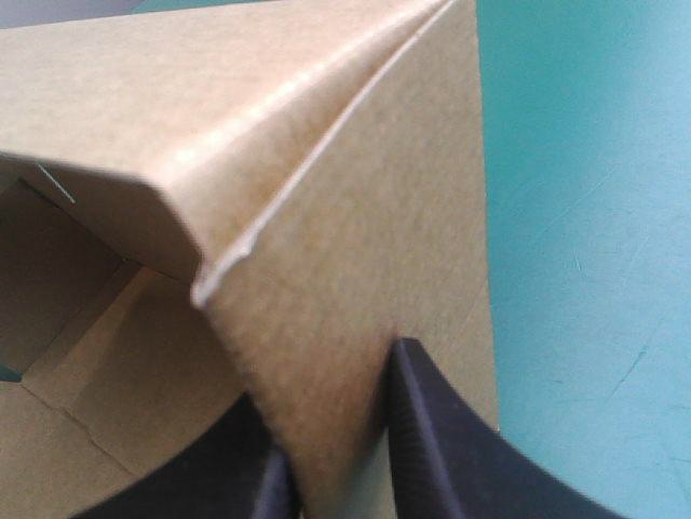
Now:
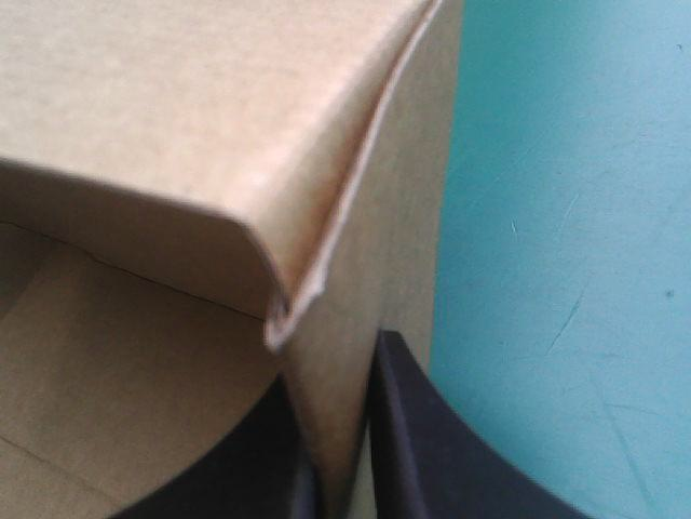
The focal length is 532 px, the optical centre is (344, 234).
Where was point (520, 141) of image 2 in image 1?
[588, 177]
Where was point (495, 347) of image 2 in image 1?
[554, 386]
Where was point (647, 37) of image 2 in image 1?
out of view
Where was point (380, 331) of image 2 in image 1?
moved
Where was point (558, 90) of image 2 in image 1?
[629, 128]
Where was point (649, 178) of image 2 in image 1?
out of view
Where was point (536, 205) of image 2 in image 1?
[602, 244]
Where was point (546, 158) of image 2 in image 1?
[615, 196]
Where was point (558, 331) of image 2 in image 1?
[623, 376]
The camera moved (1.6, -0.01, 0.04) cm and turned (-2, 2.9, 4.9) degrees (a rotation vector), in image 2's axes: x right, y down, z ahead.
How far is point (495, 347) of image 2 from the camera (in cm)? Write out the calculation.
In image 1: (554, 386)
Lens distortion: small
Corrected for the turn = (554, 386) rotated by (2, -2.9, -4.9) degrees = (533, 347)
Shift in x = 533 - 495 = 38 px
Pixels from centre = 533 - 344 = 189 px
Depth = (focal length * move right - pixels from centre * move ahead) / shift = (532 * 1.6 - 189 * 0.04) / 38 = (851.2 - 7.56) / 38 = 843.64 / 38 = 22.2 cm
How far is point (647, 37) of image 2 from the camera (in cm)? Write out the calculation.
In image 1: out of view, so can't triangulate
Estimated depth ≈ 29.4 cm
